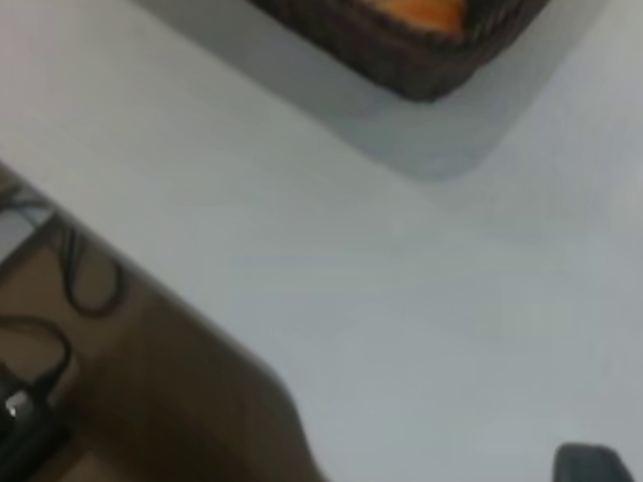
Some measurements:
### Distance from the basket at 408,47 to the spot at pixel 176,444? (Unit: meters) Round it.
0.99

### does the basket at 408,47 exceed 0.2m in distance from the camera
yes

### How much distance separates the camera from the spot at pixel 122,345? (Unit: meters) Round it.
1.35

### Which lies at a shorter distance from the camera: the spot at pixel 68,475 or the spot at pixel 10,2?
spot at pixel 10,2

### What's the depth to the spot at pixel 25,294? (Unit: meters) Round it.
1.39

